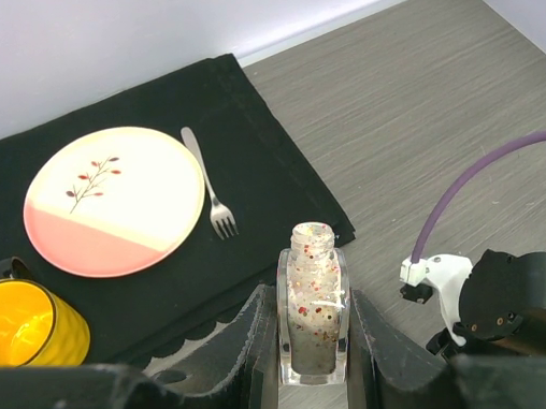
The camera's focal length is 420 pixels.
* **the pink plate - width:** 21 cm
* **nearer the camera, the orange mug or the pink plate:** the orange mug
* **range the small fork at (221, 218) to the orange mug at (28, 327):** 23 cm
